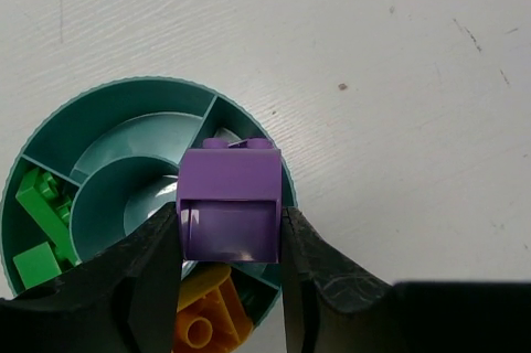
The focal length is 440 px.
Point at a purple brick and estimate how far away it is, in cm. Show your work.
Pixel: (229, 204)
Edge pixels: (229, 143), (229, 263)
Apparent span = 263 - 143 = 120 px
Physical span ≈ 4.0 cm
Distance from the camera = focal length * physical span / apparent span = 440 * 4.0 / 120 = 14.7 cm
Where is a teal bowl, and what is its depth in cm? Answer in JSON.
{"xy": [102, 118], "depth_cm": 25.6}
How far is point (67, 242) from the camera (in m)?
0.21
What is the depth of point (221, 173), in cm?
14.3
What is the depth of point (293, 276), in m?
0.10
